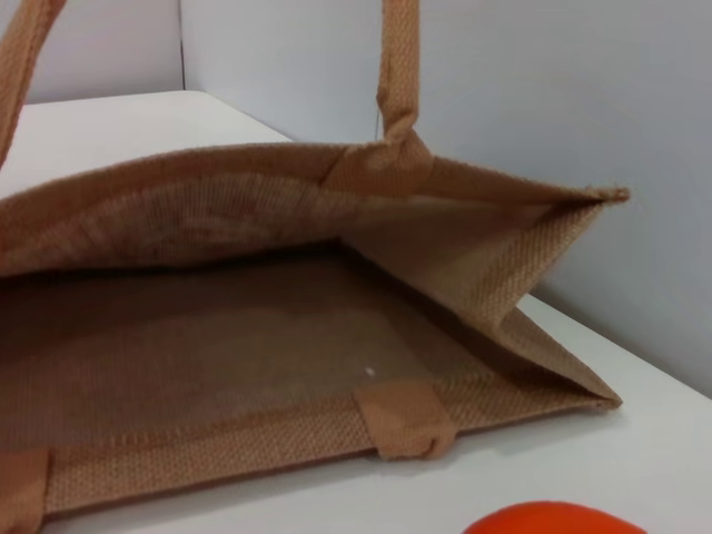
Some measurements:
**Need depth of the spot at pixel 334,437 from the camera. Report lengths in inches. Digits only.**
11.5

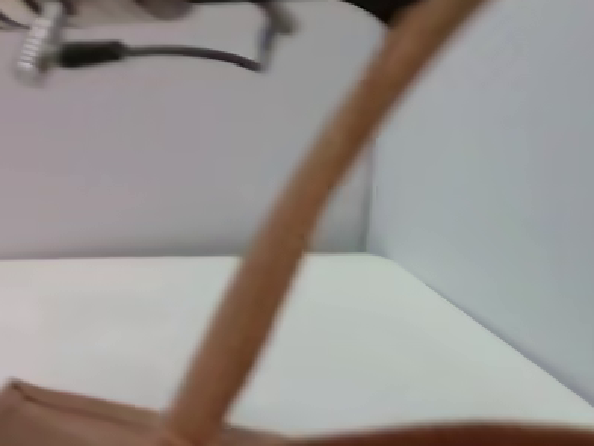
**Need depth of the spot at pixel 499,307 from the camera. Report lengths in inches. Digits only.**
27.3

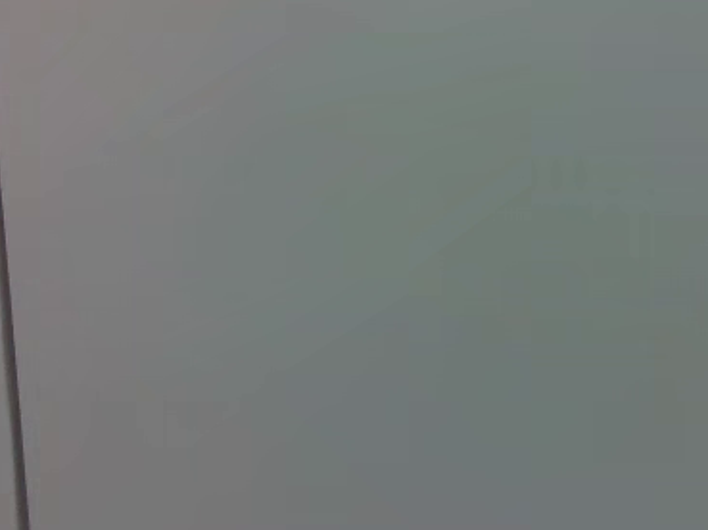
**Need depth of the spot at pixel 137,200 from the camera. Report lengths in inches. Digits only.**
15.5

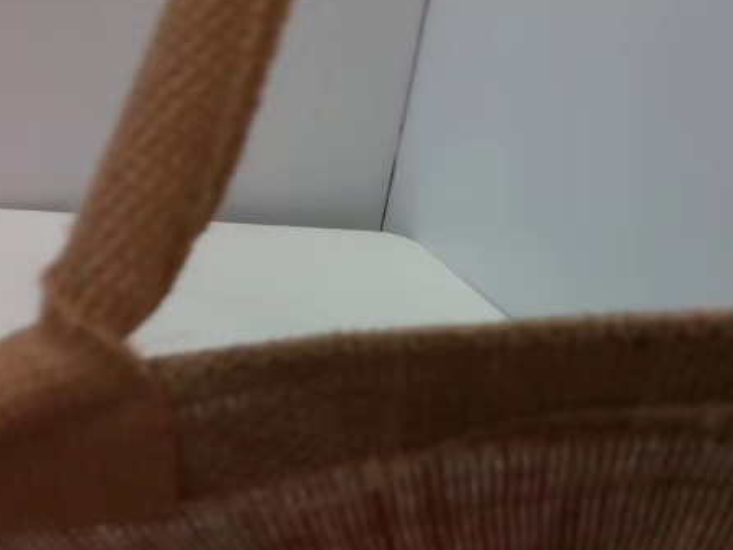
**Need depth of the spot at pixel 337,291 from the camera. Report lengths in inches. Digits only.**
26.2

